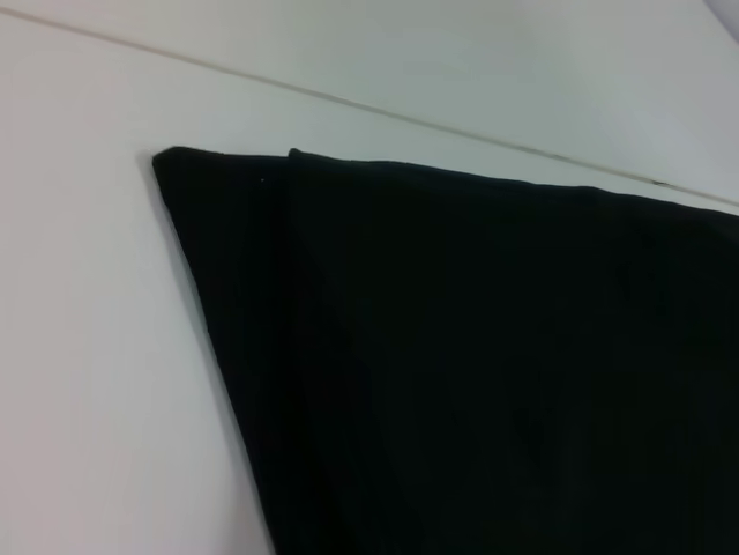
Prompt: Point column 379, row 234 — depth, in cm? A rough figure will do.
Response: 30 centimeters

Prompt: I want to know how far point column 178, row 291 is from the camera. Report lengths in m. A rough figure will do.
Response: 0.24 meters

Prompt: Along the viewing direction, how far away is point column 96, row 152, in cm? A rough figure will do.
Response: 25 centimeters

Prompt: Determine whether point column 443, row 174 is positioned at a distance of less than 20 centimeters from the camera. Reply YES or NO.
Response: NO

